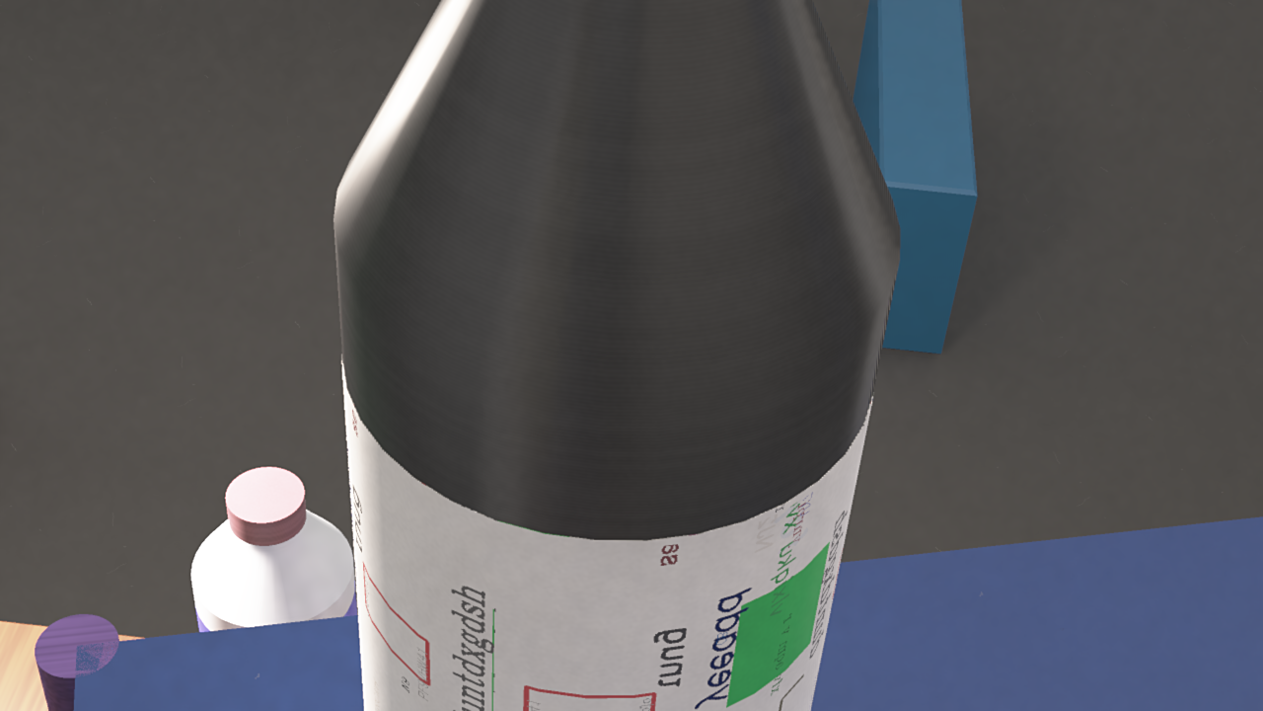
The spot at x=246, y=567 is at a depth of 0.694m.
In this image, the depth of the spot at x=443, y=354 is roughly 0.196m.
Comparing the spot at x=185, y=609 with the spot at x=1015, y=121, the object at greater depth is the spot at x=1015, y=121.
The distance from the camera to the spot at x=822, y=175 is 0.197m.
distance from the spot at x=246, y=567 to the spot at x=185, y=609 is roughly 1.000m
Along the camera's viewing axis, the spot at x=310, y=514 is 0.716m out.
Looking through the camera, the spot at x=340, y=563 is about 0.715m away.
